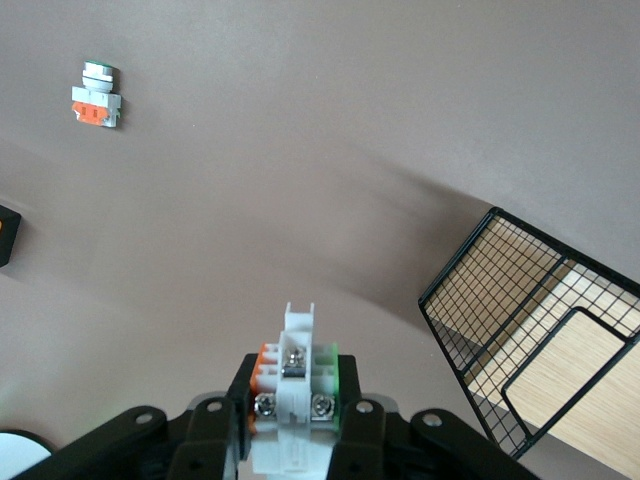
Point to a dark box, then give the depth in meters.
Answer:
(5, 232), 0.460 meters

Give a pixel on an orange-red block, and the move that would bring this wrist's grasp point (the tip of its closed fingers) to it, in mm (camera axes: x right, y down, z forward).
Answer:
(97, 97), offset (-226, -216, 237)

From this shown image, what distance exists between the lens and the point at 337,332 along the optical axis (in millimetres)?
529

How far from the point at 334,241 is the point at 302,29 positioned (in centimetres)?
24.0

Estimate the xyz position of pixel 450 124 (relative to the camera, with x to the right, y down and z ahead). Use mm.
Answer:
(145, -137, 441)

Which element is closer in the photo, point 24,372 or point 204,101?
point 204,101

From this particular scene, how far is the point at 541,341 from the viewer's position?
30.8 centimetres

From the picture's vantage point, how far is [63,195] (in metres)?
0.464

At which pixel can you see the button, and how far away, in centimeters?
[297,385], 12.4 centimeters

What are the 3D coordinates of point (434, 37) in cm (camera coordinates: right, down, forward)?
(11.9, -22.1, 41.1)

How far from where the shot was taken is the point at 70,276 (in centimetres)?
49.8

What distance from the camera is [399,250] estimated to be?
1.611ft

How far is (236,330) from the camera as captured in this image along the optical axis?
1.727ft

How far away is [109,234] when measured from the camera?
1.577 ft

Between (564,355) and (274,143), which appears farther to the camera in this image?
(274,143)

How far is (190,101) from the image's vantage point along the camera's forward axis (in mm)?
430

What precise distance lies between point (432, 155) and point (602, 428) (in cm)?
33.5

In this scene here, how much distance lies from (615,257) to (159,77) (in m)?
0.595

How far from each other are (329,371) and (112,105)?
1.345 ft

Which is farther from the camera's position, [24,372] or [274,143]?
[24,372]
